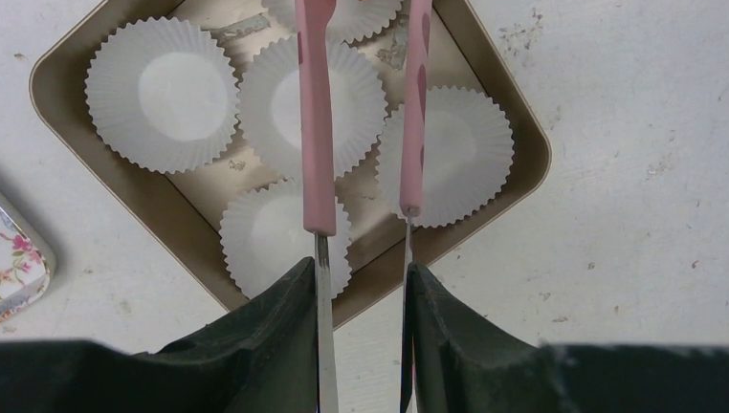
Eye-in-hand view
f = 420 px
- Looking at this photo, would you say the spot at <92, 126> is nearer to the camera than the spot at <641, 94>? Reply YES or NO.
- YES
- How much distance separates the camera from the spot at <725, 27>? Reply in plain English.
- Somewhere near 24.1cm.
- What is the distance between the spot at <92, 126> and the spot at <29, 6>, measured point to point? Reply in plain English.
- About 7.7cm.
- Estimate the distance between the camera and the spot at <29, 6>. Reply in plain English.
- Roughly 22.8cm from the viewpoint.
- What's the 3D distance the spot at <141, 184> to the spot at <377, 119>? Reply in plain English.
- It comes to 13.1cm.
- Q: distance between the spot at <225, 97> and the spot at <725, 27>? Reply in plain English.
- About 29.9cm.
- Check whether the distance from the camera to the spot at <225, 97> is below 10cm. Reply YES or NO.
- NO
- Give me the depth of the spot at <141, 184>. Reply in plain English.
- I'd estimate 22.4cm.
